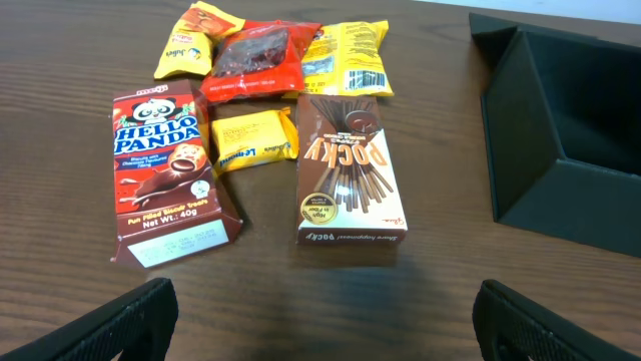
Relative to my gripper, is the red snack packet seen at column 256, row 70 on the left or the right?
left
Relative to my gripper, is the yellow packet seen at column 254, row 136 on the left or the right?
left
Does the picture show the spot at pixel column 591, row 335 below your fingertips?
yes
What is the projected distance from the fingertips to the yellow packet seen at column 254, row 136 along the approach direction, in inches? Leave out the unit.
7
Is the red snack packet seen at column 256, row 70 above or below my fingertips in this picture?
above
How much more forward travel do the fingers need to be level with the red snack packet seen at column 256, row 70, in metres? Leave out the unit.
0.25
